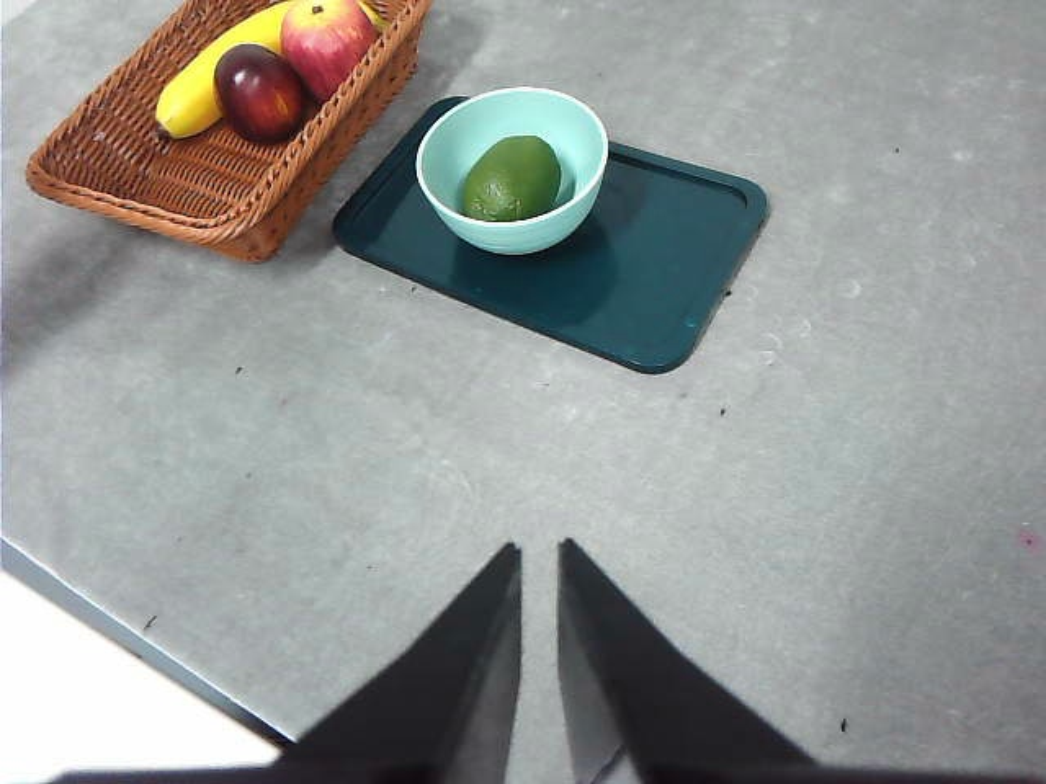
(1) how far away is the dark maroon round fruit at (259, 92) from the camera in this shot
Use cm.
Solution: The dark maroon round fruit at (259, 92) sits about 52.0 cm away.
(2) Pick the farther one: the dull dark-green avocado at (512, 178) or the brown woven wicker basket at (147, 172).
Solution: That would be the brown woven wicker basket.
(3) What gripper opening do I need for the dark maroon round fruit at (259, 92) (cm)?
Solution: I'd estimate 5.9 cm.
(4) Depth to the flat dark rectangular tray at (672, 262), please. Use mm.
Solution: The flat dark rectangular tray at (672, 262) sits about 473 mm away.
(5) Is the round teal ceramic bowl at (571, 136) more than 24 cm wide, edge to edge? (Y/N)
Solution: N.
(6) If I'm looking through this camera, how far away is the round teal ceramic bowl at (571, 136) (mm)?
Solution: About 485 mm.
